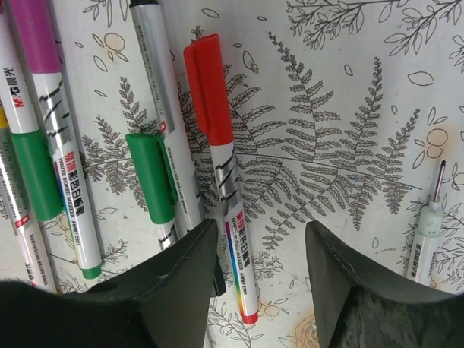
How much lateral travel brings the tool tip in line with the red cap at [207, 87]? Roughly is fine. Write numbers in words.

Two centimetres left.

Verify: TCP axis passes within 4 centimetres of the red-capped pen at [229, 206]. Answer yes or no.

Yes.

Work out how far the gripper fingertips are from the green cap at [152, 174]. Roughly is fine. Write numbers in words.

Five centimetres.

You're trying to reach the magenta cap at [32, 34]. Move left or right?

Left.

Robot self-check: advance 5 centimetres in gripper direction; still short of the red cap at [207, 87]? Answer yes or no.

No.

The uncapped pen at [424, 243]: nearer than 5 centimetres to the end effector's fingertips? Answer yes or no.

No.

